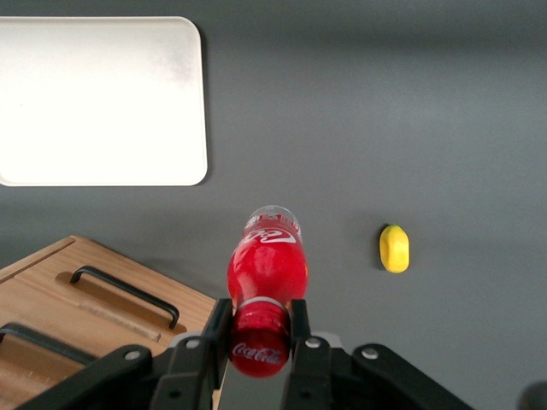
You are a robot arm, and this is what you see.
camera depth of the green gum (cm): Not in view.
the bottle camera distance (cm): 18.2
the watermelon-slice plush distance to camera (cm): Not in frame.
